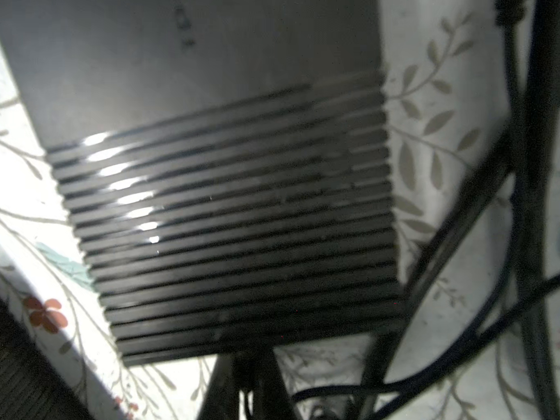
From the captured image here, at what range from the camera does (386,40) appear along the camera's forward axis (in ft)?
0.23

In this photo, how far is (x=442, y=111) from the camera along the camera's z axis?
0.252ft

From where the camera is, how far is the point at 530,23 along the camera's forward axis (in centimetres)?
7.1

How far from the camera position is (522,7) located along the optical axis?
65mm

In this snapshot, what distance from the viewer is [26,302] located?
0.09 meters

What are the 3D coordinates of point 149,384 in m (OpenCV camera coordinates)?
(-0.050, 0.062, 0.103)

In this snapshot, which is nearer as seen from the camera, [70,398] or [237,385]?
[237,385]

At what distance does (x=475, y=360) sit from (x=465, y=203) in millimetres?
56

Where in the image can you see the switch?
(208, 81)

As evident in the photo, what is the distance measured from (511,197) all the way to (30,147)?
137mm

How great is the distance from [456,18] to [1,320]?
160 mm

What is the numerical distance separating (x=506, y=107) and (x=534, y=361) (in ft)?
0.26

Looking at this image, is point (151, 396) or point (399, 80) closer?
point (399, 80)

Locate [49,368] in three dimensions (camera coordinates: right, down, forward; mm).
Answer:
(-87, 56, 98)

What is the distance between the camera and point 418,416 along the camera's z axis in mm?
114

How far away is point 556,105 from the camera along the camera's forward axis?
69 millimetres

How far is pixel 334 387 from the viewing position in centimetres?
10.1

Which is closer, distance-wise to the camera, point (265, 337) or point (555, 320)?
point (265, 337)

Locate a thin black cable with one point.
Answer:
[437, 372]
